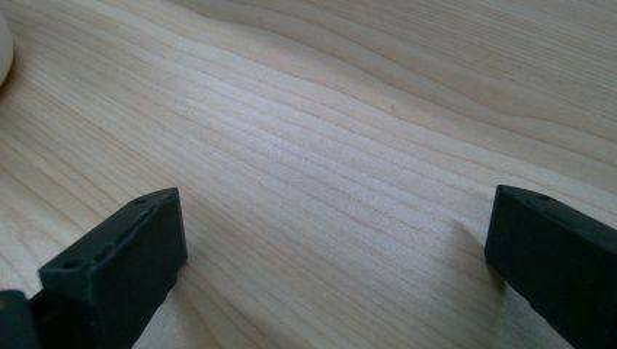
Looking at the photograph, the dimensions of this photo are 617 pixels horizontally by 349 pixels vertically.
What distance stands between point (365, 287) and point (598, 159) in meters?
0.097

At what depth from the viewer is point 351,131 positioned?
118 mm

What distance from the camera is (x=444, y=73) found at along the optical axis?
131mm

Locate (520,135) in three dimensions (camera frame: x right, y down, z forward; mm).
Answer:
(79, -14, 117)

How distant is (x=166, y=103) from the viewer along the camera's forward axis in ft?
0.405

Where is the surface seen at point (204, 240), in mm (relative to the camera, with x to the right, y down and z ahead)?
(-32, 21, 99)

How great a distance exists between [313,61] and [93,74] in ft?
0.300

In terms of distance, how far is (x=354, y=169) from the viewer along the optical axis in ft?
0.363

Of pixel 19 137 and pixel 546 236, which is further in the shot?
pixel 19 137

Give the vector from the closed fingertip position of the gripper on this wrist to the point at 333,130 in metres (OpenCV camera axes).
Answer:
(0.001, -0.023, 0.005)

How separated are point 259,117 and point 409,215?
0.213 feet

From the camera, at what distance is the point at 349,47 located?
0.138 meters

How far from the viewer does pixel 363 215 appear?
0.103 meters

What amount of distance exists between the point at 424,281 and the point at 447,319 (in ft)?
0.038

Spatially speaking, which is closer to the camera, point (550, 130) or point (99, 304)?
point (99, 304)

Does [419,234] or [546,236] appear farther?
[419,234]

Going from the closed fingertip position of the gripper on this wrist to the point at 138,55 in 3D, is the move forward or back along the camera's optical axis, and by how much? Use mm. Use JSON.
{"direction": "forward", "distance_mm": 23}

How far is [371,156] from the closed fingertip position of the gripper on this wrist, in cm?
1.9

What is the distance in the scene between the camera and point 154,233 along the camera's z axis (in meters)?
0.068

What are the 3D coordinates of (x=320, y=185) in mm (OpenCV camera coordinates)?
(4, 4, 108)

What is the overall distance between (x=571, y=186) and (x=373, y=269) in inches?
2.98

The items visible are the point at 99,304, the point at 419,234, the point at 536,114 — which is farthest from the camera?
the point at 536,114

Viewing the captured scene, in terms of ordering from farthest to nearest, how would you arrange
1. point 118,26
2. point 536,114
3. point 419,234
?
1. point 118,26
2. point 536,114
3. point 419,234

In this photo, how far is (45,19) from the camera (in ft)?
0.478

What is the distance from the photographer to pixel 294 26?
0.470ft

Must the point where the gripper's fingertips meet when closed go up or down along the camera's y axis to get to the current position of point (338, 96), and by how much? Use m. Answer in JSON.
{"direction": "up", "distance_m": 0.037}

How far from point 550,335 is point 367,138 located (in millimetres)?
79
